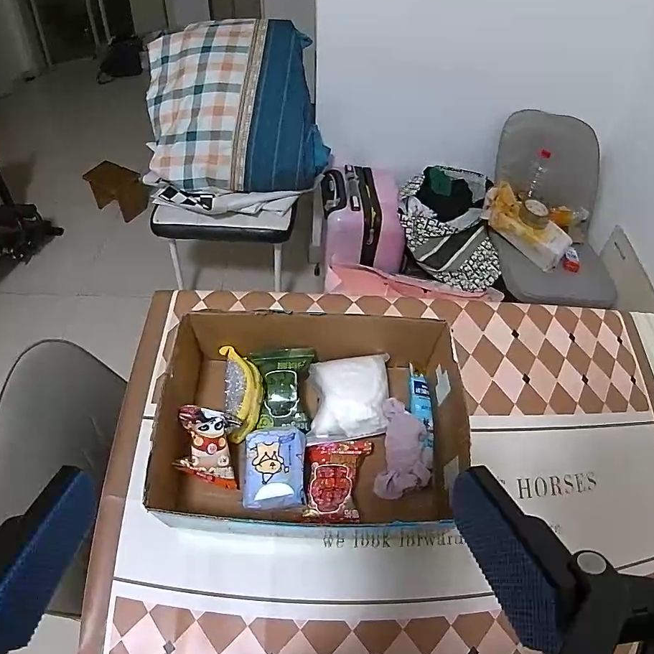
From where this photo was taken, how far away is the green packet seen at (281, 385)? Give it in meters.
Roughly 0.550 meters.
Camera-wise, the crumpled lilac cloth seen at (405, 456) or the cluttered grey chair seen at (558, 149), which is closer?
The crumpled lilac cloth is in front.
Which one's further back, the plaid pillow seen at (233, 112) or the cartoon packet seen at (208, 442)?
It's the plaid pillow.
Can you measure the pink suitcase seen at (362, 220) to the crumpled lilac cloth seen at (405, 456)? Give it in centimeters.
It comes to 83.0 centimeters.
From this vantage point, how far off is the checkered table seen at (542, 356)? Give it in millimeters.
The depth is 613 millimeters.
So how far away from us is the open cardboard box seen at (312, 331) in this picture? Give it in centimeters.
The depth is 56.1 centimeters.
